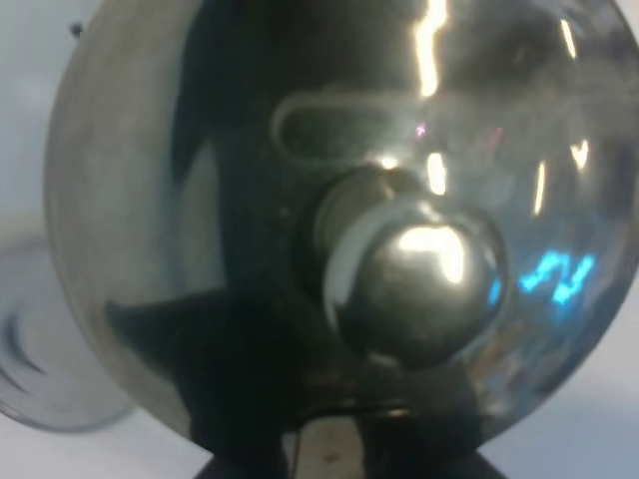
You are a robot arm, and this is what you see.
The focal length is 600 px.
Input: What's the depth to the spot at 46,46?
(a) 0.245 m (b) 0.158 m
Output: (a)
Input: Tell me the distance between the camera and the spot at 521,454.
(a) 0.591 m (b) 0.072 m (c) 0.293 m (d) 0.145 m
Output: (c)
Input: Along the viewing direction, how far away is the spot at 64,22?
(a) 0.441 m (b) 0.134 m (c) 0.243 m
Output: (c)
